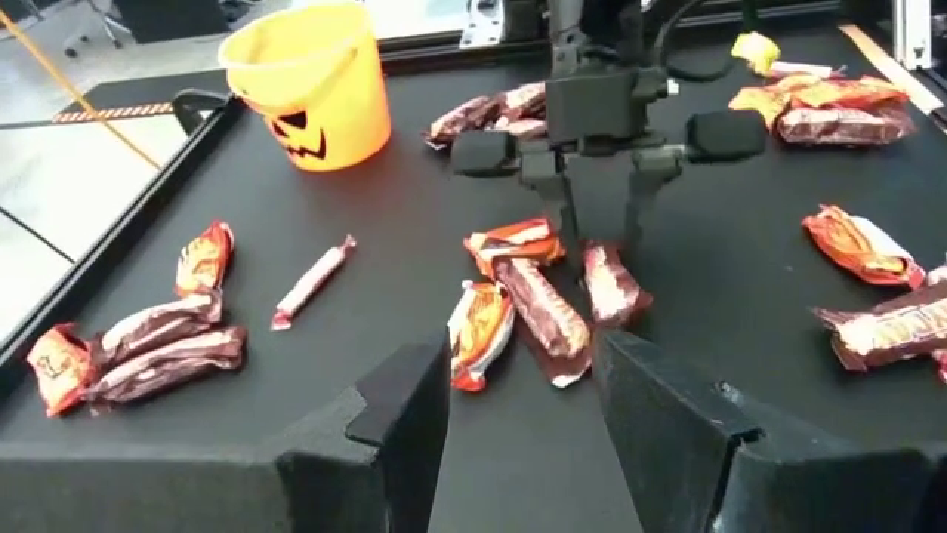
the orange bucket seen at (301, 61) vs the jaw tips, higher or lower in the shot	higher
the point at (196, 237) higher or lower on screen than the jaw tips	higher
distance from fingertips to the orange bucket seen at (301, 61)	37 cm
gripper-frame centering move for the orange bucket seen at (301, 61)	left by 15 cm, up by 8 cm
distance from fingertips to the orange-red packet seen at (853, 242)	30 cm
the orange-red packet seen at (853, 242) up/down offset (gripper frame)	down by 3 cm
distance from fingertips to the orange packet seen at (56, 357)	38 cm
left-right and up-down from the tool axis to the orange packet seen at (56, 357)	left by 31 cm, down by 12 cm
